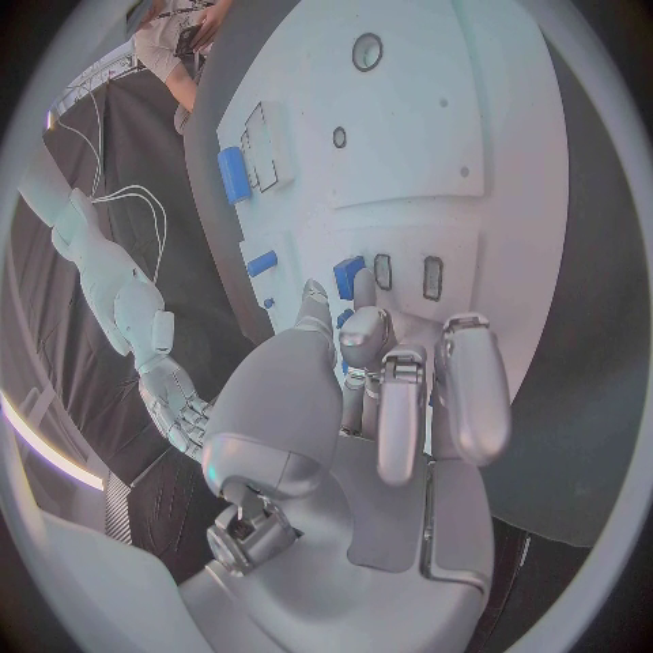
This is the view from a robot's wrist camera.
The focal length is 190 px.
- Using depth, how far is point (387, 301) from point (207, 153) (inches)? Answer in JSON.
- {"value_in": 16.9}
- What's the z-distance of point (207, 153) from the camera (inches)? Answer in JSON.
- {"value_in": 10.7}
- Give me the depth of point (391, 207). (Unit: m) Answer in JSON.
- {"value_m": 0.109}
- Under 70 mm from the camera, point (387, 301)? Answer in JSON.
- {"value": false}
